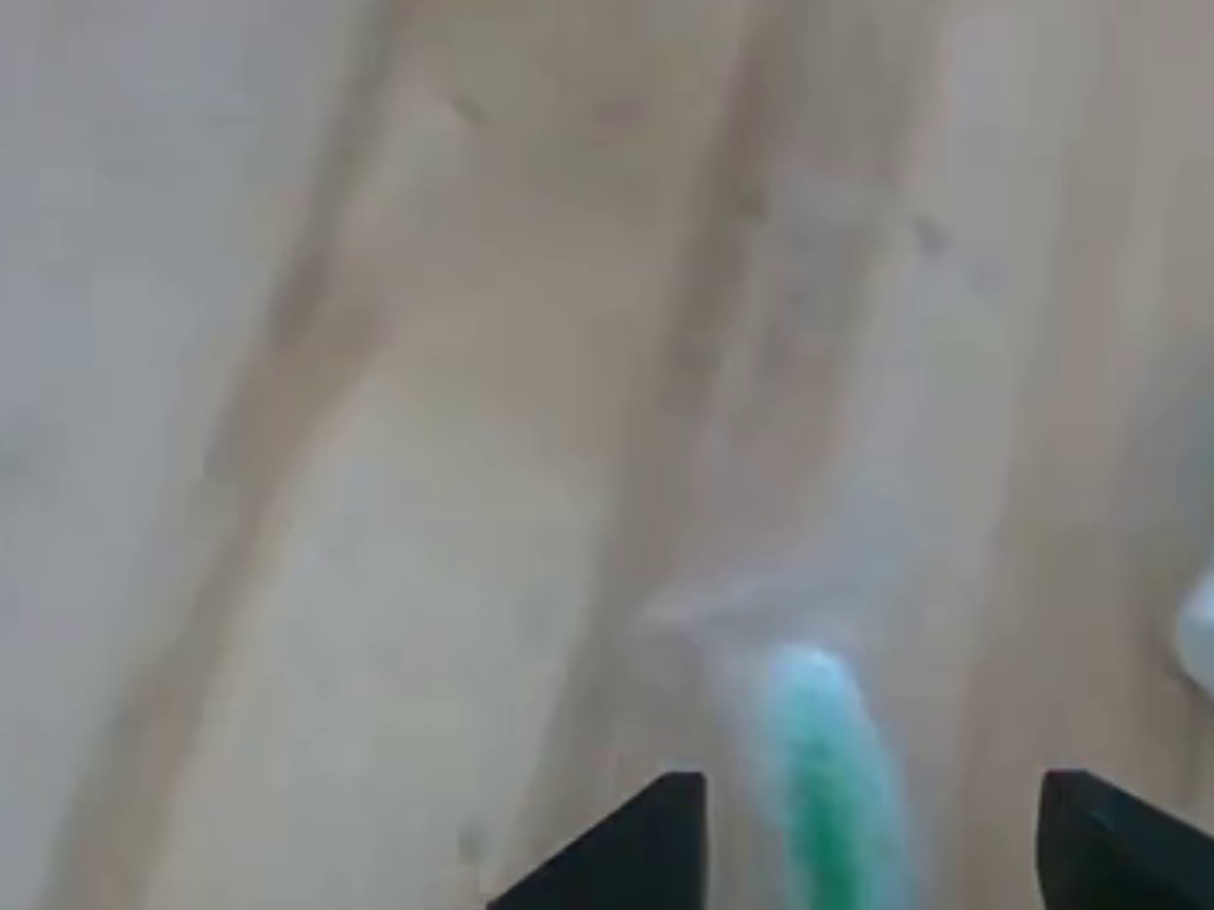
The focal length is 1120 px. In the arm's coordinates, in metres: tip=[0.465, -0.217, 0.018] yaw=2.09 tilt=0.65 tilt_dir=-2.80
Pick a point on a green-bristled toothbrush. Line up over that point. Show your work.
Green-bristled toothbrush: pixel (836, 887)
Spot straight below the gripper: (839, 824)
Offset right in the picture: about 0.000 m
Offset up in the picture: about -0.007 m
Picture right, in the arm's axes = (cos(yaw), sin(yaw)) = (cos(2.09), sin(2.09)) = (-0.496, 0.868)
Picture up, in the arm's axes = (-sin(yaw), cos(yaw)) = (-0.868, -0.496)
Move = offset right * picture right + offset up * picture up = 0.000 * (-0.496, 0.868) + (-0.007) * (-0.868, -0.496) = (0.006, 0.003) m
Target = tip + move = (0.465, -0.217) + (0.006, 0.003) = (0.471, -0.214) m
Length of the move = sqrt(0.006^2 + 0.003^2) = 0.007 m
Lined up to begin with (within 0.02 m)? 0.007 < 0.02, so yes
